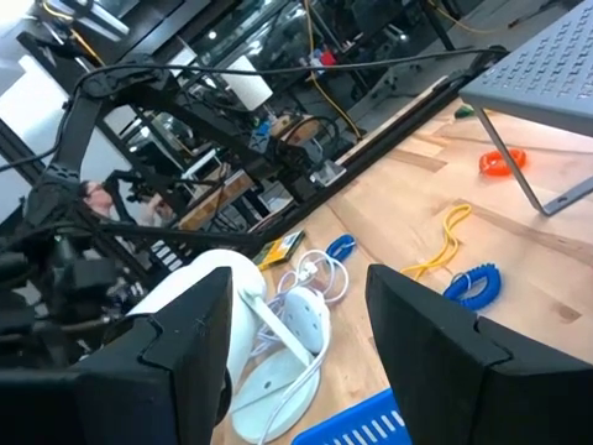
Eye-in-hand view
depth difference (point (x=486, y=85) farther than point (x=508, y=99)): 41mm.
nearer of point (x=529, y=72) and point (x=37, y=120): Point (x=529, y=72).
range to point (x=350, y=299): 458mm.
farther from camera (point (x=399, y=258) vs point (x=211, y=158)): Point (x=211, y=158).
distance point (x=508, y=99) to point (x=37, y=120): 3884mm.
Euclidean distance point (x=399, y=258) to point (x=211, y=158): 1847mm.
